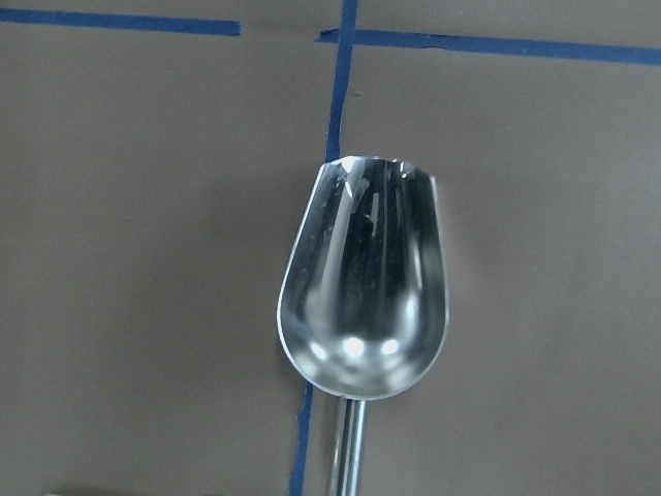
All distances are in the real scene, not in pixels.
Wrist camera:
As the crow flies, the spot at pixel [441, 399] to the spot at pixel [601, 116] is 20.7 cm.
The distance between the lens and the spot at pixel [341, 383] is 29.2 cm.
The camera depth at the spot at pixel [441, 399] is 31.4 cm.
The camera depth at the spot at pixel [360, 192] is 29.5 cm.
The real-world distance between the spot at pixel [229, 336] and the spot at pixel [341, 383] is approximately 8.7 cm.
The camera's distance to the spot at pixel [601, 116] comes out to 29.9 cm.
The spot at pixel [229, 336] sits 32.9 cm from the camera.
